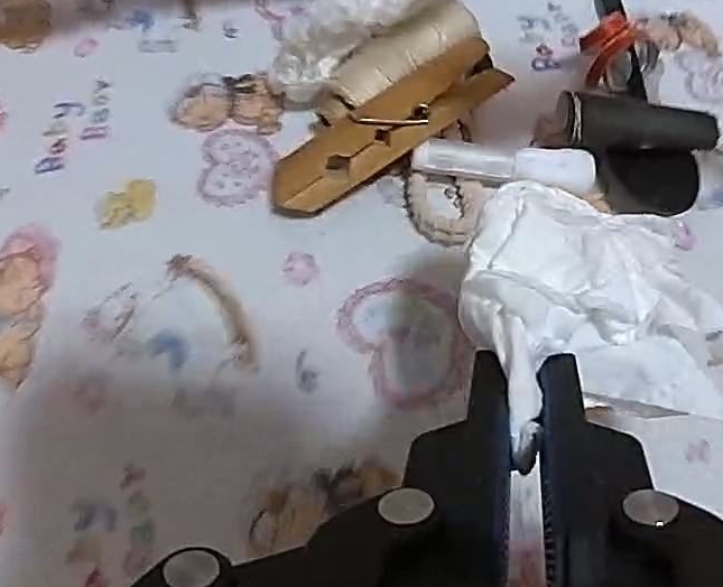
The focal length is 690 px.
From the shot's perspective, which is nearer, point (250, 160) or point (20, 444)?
point (20, 444)

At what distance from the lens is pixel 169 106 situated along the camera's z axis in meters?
0.211

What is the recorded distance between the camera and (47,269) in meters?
0.182

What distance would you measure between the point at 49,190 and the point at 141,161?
0.031 meters

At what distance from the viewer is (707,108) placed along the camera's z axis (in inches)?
8.36

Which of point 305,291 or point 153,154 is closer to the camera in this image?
point 305,291

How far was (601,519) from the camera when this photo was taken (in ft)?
0.253

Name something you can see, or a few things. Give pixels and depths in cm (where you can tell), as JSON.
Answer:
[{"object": "thread spool", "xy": [407, 47]}, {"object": "wooden clothespin", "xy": [385, 137], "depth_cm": 18.1}, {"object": "crumpled white tissue", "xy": [598, 282], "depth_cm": 12.1}, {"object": "bear-print cloth", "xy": [93, 254], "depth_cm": 18.5}, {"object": "small white tube", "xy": [508, 165]}]

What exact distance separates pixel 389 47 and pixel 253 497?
125mm

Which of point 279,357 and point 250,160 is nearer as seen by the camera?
point 279,357

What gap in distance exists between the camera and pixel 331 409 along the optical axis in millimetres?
164

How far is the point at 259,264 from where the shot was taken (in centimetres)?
18.3

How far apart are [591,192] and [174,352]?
0.125 metres

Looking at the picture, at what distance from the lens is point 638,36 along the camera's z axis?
20.2 cm

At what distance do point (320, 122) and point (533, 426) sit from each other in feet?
0.438

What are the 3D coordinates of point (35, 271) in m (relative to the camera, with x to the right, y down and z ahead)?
(-0.094, -0.003, 0.182)

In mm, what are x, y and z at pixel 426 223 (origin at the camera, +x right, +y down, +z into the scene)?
(18, -19, 189)

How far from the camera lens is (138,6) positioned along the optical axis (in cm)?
23.2
